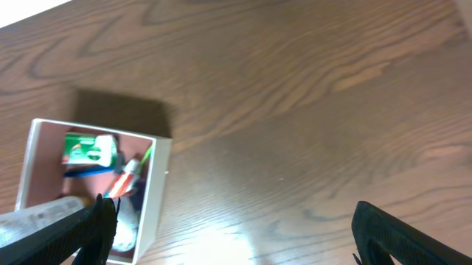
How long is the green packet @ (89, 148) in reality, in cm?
9.0 cm.
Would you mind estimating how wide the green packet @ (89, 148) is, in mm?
51 mm.
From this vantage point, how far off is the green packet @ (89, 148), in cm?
42.1 cm.
